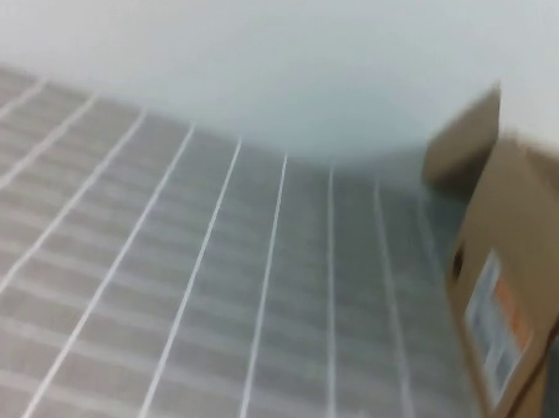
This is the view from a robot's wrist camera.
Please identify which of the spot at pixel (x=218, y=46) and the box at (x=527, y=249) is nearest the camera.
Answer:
the box at (x=527, y=249)
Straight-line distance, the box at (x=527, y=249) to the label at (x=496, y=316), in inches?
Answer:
1.9in
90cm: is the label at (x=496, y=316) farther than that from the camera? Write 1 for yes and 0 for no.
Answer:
0
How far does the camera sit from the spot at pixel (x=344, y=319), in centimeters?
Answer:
51.7cm
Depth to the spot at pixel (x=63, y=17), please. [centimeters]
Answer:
74.1cm
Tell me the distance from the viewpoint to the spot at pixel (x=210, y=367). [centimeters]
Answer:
42.3cm
